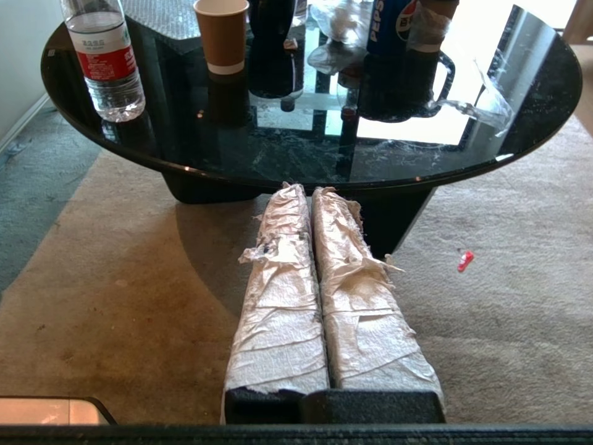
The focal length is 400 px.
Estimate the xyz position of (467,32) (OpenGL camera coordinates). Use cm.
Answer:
(31.5, 35.0, -74.9)

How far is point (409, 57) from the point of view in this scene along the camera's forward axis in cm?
66.9

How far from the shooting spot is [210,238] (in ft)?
3.096

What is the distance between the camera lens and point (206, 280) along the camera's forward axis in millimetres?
863

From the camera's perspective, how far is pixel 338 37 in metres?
0.714

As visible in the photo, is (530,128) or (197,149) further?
(530,128)

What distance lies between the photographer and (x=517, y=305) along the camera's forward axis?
85.4 centimetres

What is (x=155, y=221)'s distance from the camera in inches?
38.41

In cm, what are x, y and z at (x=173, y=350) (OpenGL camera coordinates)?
(-23.7, -24.6, -75.1)

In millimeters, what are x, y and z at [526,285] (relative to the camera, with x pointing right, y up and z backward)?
(498, -136, -888)

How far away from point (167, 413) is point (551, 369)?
0.705 m

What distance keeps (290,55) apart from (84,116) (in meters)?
0.345

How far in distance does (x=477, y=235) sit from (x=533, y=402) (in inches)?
15.38

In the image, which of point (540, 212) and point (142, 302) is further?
point (540, 212)

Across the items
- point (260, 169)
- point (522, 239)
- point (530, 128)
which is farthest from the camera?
point (522, 239)

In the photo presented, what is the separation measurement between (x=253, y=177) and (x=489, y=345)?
0.614 m

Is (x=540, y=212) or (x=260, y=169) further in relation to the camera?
(x=540, y=212)

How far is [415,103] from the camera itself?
0.575 metres

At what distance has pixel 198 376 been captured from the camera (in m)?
0.720

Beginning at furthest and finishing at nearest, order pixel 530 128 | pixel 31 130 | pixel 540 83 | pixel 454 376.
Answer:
pixel 31 130 → pixel 454 376 → pixel 540 83 → pixel 530 128

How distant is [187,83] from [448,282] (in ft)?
2.186

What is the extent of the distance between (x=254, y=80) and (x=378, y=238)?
437mm

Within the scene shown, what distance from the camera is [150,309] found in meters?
0.810
